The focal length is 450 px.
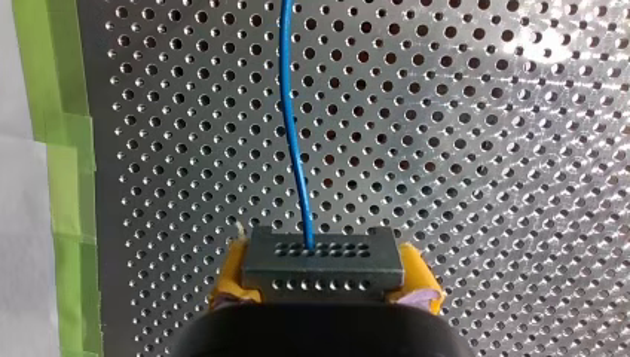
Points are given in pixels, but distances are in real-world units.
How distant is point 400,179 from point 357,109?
2.60 inches

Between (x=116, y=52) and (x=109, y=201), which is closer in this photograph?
(x=116, y=52)

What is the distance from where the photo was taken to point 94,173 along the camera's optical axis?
0.38m

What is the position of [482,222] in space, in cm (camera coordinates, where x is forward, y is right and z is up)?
(36.7, 13.5, -2.6)

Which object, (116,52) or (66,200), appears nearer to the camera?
(116,52)

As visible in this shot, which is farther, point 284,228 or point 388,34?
point 284,228

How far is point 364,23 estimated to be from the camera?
0.32 meters

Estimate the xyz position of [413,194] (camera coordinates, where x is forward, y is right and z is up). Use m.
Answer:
(0.363, 0.079, -0.002)

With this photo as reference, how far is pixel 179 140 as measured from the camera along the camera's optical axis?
361 mm

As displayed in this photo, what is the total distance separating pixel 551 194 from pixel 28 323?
0.49 m

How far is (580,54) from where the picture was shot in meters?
0.32

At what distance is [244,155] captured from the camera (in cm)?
36.2

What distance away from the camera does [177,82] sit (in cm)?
34.6

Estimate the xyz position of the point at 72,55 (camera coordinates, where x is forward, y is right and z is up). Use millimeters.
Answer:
(345, -188, 104)

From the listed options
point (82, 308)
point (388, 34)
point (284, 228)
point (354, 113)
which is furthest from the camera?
point (82, 308)

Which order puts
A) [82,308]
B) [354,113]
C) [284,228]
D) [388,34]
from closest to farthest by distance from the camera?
[388,34] → [354,113] → [284,228] → [82,308]

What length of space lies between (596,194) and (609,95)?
77 mm

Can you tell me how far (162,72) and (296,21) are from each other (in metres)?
0.11

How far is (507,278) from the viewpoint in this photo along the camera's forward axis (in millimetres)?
383

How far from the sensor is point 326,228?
1.262 ft

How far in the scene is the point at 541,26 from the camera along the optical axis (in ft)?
1.04

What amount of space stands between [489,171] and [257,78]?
0.20m

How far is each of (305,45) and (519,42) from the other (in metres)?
0.15
